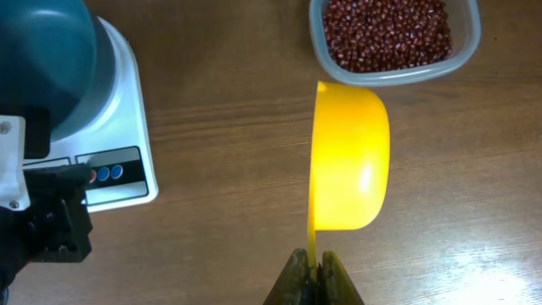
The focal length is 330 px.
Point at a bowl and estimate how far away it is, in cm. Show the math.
Location: (465, 25)
Edge pixels: (310, 26), (480, 26)
Apparent size = 480 − 310 = 170 px
Real size ≈ 16.4 cm
Distance from the camera = focal length × real size / apparent size = 330 × 16.4 / 170 = 31.8 cm
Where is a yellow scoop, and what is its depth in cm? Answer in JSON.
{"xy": [352, 138], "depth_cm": 10.9}
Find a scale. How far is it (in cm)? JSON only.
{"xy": [110, 146], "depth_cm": 34.8}
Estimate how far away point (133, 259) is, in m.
0.363
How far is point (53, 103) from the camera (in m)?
0.335
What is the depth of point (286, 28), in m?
0.385
